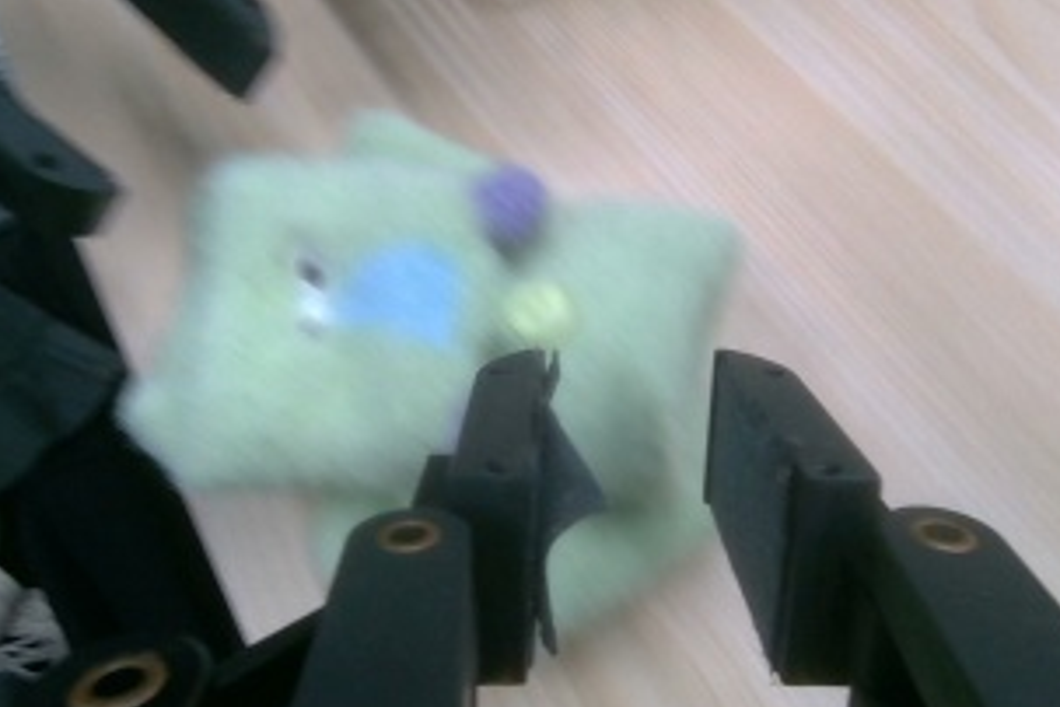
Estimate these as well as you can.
For a two-finger grasp, how wide is the small purple pompom at (x=512, y=194)? -> 0.013 metres
Depth to the plush toy at (x=397, y=264), please. -> 0.137 metres
Quick check: how far is the small purple pompom at (x=512, y=194) from the plush toy at (x=397, y=264)? -> 0.025 metres
